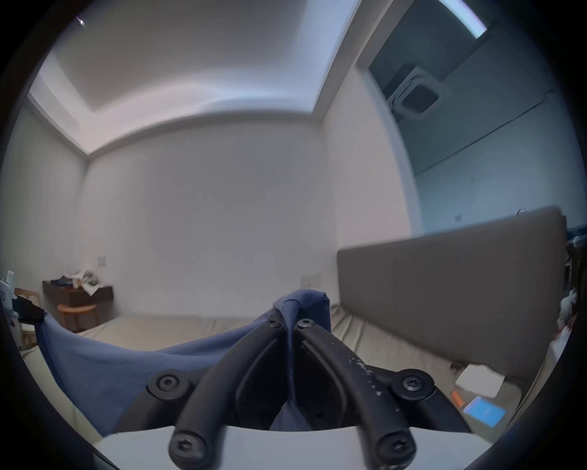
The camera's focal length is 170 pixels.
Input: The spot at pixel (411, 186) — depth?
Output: Maybe 2.9 feet.
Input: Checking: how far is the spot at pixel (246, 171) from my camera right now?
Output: Somewhere near 4.9 feet.
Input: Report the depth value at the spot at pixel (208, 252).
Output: That's 4.3 feet.
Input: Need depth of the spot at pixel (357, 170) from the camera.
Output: About 3.5 feet.
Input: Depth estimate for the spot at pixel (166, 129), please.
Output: 4.4 feet from the camera.
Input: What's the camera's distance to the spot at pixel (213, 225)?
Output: The depth is 4.5 feet.
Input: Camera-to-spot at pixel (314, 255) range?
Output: About 4.9 feet from the camera.
